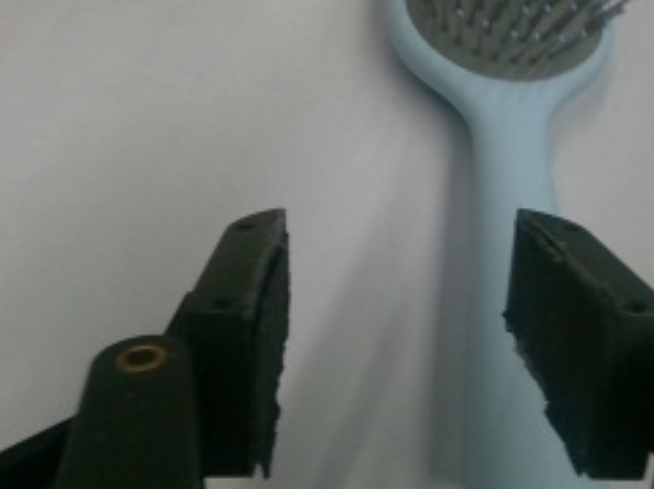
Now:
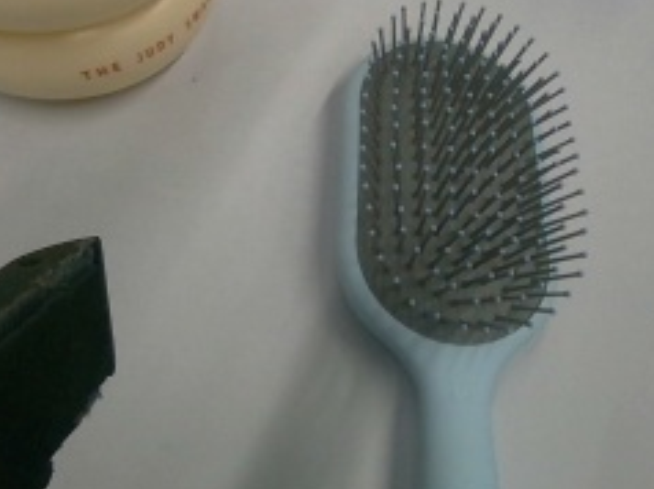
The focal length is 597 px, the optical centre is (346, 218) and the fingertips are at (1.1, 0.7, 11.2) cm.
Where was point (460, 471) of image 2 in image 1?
[516, 192]
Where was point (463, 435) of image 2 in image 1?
[518, 161]
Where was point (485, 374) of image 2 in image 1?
[540, 108]
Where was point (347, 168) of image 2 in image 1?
out of view
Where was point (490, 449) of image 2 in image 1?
[547, 175]
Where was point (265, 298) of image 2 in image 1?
[318, 67]
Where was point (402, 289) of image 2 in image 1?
[452, 29]
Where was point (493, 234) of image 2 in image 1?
out of view
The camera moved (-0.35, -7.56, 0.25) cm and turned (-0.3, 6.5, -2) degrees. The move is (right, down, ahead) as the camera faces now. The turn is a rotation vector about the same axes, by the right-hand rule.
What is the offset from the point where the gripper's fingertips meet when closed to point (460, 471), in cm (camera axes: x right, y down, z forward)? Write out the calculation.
Same point in image 1: (516, 192)
Lens distortion: small
With the camera's turn undone = (516, 192) rotated by (0.3, -6.5, 2) degrees = (446, 194)
Shift in y = 194 - 471 = -277 px
Pixels from centre = 194 - 218 = -24 px
Depth = (focal length * move down - pixels from centre * move ahead) / shift = (597 * (-7.56) - (-24) * 0.25) / (-277) = (-4513.32 - (-6)) / (-277) = -4507.32 / (-277) = 16.3 cm
Right of the camera = (x - centre x) * depth / focal length = (460 - 346) * 16.3 / 597 = 3.1 cm
Down from the camera = (y - centre y) * depth / focal length = (471 - 218) * 16.3 / 597 = 6.9 cm
From the fingertips = (right, down, depth) - fingertips = (3.1, 6.9, 16.3) - (1.1, 0.7, 11.2) = (2.0, 6.2, 5.1) cm
Is that point where the fingertips would close? no
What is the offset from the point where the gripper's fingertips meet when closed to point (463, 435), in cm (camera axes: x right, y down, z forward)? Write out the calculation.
Same point in image 1: (518, 161)
Lens distortion: small
With the camera's turn undone = (518, 161) rotated by (0.3, -6.5, 2) degrees = (449, 164)
Shift in y = 164 - 435 = -271 px
Pixels from centre = 164 - 218 = -54 px
Depth = (focal length * move down - pixels from centre * move ahead) / shift = (597 * (-7.56) - (-54) * 0.25) / (-271) = (-4513.32 - (-13.5)) / (-271) = -4499.82 / (-271) = 16.6 cm
Right of the camera = (x - centre x) * depth / focal length = (463 - 346) * 16.6 / 597 = 3.3 cm
Down from the camera = (y - centre y) * depth / focal length = (435 - 218) * 16.6 / 597 = 6.0 cm
From the fingertips = (right, down, depth) - fingertips = (3.3, 6.0, 16.6) - (1.1, 0.7, 11.2) = (2.2, 5.3, 5.4) cm
Is that point where the fingertips would close? no
